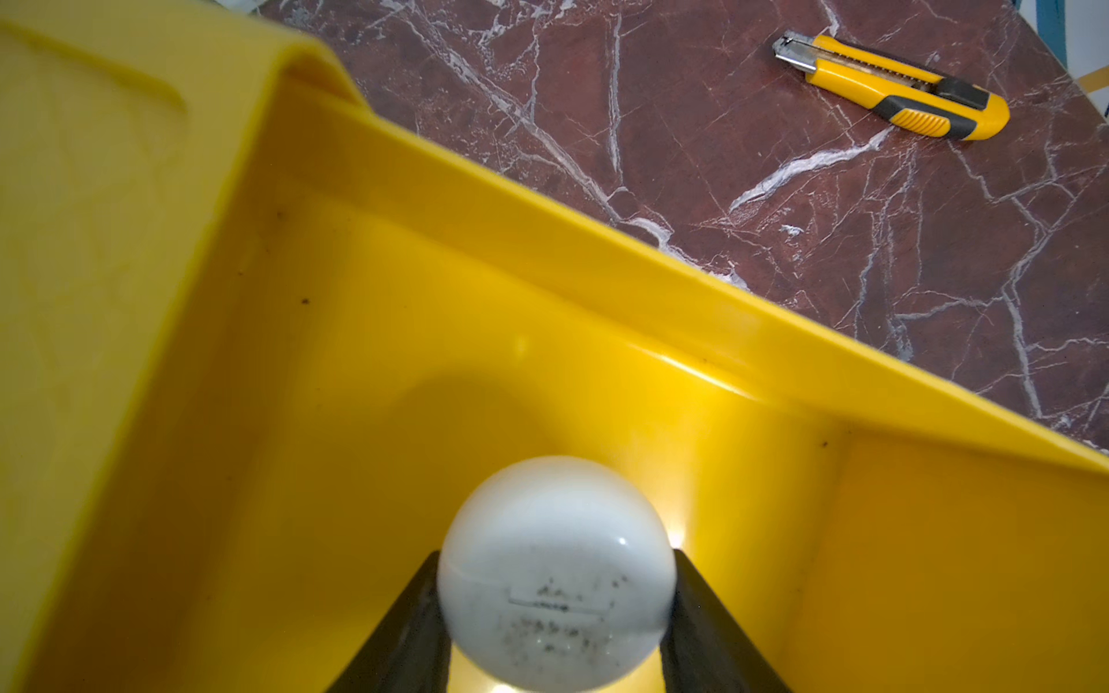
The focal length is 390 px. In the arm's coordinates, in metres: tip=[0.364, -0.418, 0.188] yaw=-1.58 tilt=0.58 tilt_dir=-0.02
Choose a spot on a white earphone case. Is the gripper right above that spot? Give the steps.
White earphone case: pixel (555, 576)
Going straight down, the gripper lands at: (554, 563)
Error right in the picture ≈ 0.000 m
Error up in the picture ≈ 0.007 m, ignoring height (the point only appears below the landing spot because of the viewpoint)
Picture right, in the arm's axes = (cos(yaw), sin(yaw)) = (cos(-1.58), sin(-1.58)) = (-0.009, -1.000)
Picture up, in the arm's axes = (-sin(yaw), cos(yaw)) = (1.000, -0.009)
Move = error right · picture right + error up · picture up = 0.000 · (-0.009, -1.000) + 0.007 · (1.000, -0.009) = (0.007, 0.000) m
New position = tip + move = (0.364, -0.418) + (0.007, 0.000) = (0.371, -0.418) m
Distance to move = √(0.007² + 0.000²) = 0.007 m
Lined up (within 0.02 m)? 0.007 < 0.02, so yes
